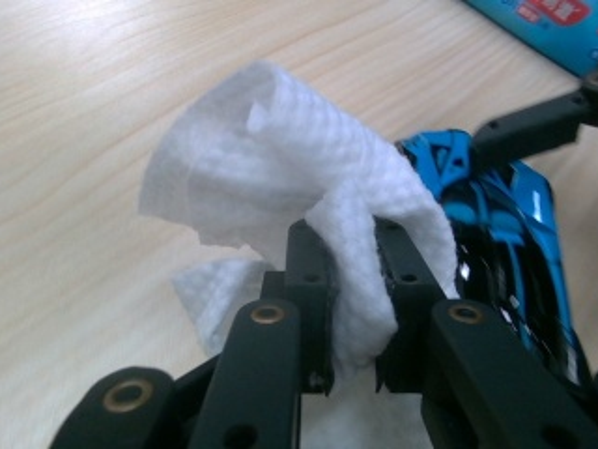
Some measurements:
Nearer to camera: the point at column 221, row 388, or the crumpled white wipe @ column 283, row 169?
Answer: The point at column 221, row 388 is nearer the lens.
